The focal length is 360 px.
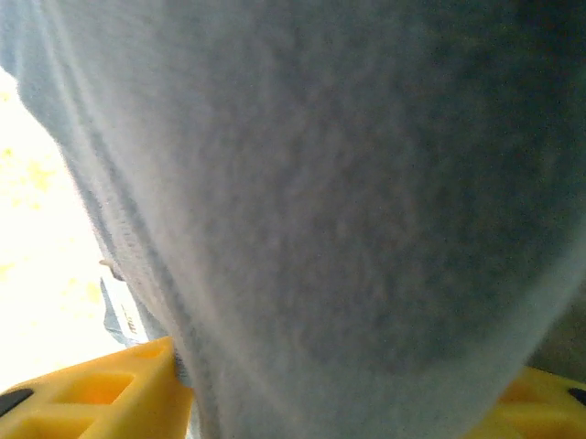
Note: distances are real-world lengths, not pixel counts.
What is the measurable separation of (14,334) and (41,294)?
4.6cm

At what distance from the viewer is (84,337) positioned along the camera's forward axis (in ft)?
1.335

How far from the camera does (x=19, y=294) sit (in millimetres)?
345

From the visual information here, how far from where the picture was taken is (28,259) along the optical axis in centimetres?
34.0

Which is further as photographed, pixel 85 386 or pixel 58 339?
pixel 58 339

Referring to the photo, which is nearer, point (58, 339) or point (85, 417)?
point (85, 417)

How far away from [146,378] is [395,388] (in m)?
0.047

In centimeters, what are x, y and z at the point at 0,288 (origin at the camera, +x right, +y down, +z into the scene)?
(-27.8, 6.8, 33.3)

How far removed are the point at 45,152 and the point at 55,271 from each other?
0.122 m

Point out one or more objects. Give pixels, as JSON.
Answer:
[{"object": "t-shirt", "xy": [320, 202]}]

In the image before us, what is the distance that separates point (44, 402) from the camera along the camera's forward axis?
0.200ft

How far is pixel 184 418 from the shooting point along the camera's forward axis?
3.33 inches

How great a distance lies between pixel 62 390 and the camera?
6.5 centimetres

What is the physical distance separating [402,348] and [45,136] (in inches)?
14.36

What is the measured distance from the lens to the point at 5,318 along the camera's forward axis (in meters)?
0.344

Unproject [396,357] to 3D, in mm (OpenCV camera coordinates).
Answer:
(18, 25, 63)

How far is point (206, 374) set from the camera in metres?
0.074

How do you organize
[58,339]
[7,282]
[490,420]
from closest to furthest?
[490,420], [7,282], [58,339]
